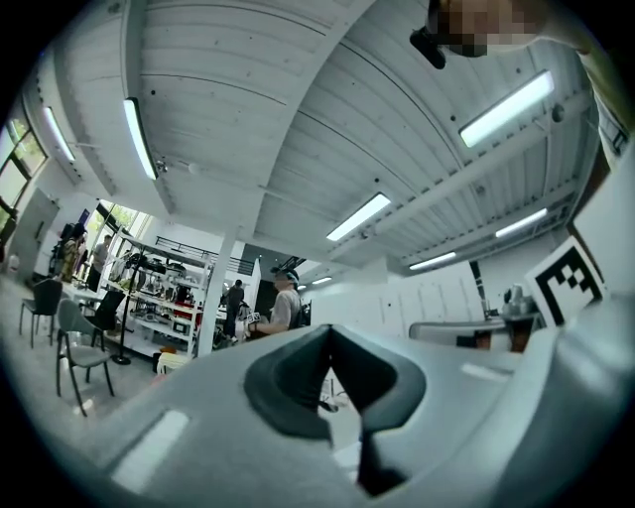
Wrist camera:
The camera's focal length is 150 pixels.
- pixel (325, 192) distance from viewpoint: 7ft.
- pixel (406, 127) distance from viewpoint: 4ft.
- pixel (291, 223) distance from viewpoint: 9ft.
